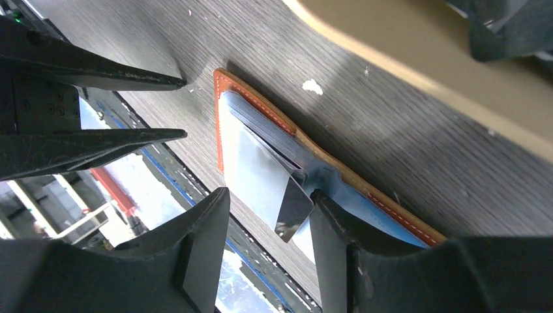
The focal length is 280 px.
Prompt: what depth is the surface at (335, 172) at
Response: 133 mm.

Prompt: Compare the depth of the surface at (236, 95) and the surface at (153, 273); which is closer to the camera?
Response: The surface at (153, 273).

Prompt: Is the point located at (293, 210) at less than 90 mm from the camera? Answer yes or no.
Response: No.

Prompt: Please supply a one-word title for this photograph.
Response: Manipulation

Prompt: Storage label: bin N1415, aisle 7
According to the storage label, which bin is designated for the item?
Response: The designated bin is N1415.

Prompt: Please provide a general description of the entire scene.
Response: Dark fingers reach in from the left and bottom edges of the view over a grey surface. A pale item with a brown border lies on the surface, and a small dark, shiny piece is near the tips of the lower fingers. A curved tan edge crosses the upper right, and a cluttered background is visible at the lower left.

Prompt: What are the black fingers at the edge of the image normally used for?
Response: They are normally used for grasping and holding objects.

Prompt: Could you estimate how far the surface at (375, 45) is from the camera?
Response: 53 mm.

